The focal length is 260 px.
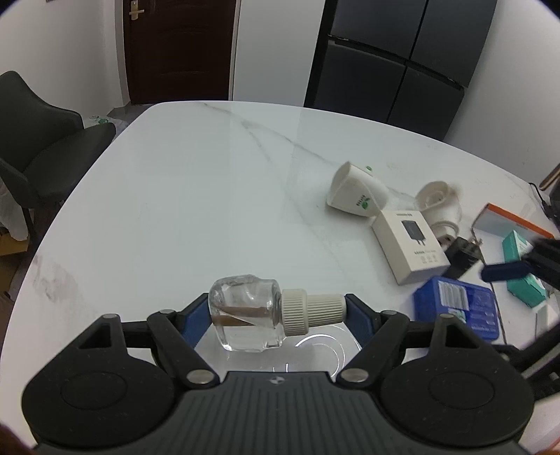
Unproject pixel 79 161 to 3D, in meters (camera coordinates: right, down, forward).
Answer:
(-0.702, -0.280, 0.689)

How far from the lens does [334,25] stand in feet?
2.742

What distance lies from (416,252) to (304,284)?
11.4 centimetres

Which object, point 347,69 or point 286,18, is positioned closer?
point 286,18

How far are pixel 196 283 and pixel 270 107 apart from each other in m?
0.363

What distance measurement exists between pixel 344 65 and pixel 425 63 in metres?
0.430

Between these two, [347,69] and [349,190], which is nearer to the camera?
[349,190]

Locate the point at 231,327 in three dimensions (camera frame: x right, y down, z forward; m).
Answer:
(-0.026, 0.046, 0.134)

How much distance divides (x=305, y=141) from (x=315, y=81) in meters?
0.932

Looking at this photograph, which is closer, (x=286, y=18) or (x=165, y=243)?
(x=165, y=243)

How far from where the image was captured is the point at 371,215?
269 mm

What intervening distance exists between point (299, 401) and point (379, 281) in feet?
0.668

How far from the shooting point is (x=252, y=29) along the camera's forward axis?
83.3cm

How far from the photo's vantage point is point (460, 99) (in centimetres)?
103.1

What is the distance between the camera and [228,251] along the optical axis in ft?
0.765

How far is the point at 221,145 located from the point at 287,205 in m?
0.142

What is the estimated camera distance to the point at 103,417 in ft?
0.126

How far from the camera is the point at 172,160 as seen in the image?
30.7 centimetres

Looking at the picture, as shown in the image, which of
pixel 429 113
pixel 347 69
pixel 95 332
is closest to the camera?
pixel 95 332

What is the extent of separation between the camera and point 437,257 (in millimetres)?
229

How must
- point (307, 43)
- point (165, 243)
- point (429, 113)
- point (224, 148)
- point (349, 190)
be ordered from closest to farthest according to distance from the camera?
point (165, 243) < point (349, 190) < point (224, 148) < point (307, 43) < point (429, 113)

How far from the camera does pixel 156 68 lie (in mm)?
1585

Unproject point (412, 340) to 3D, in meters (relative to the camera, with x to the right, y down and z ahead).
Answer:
(0.052, 0.039, 0.088)
